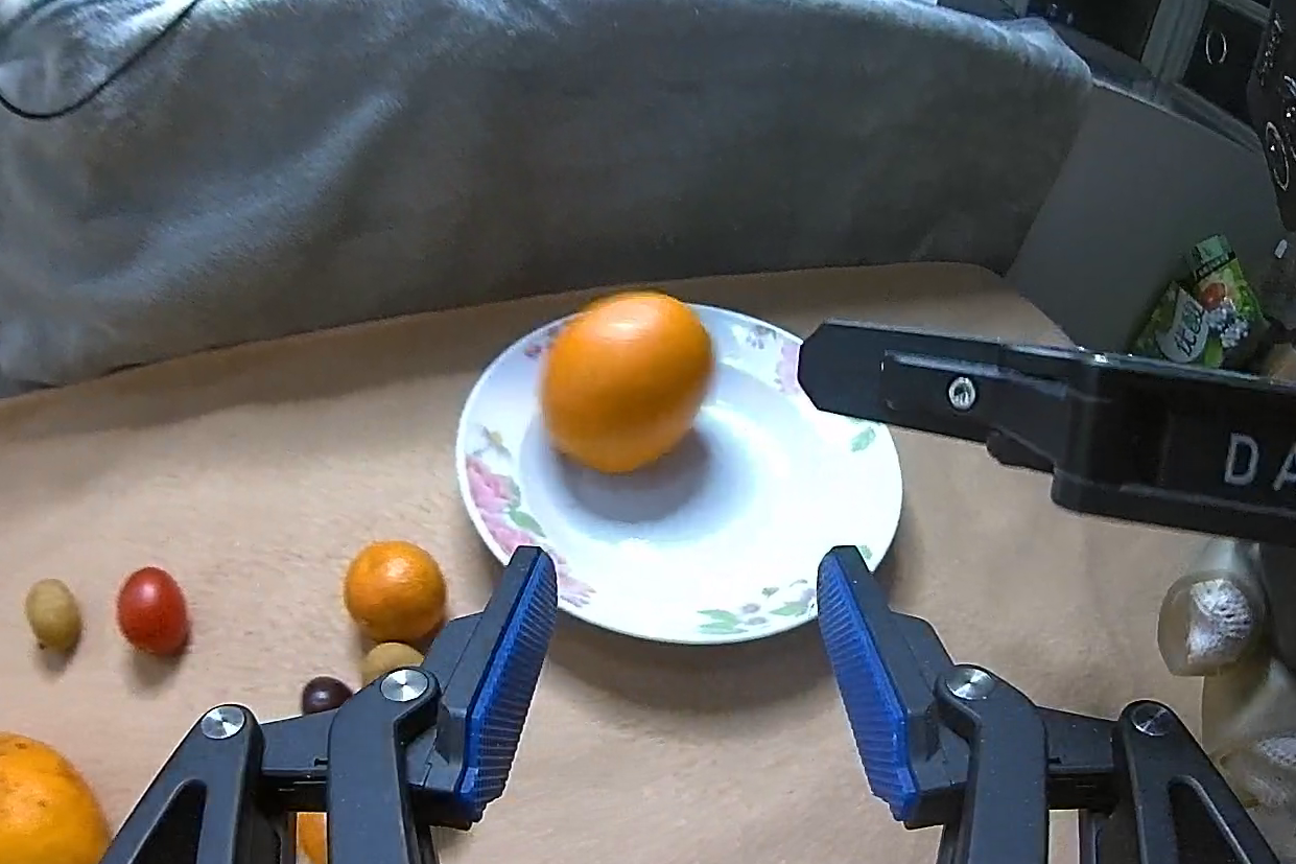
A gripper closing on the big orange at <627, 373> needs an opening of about 61 millimetres.
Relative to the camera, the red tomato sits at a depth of 164 millimetres.
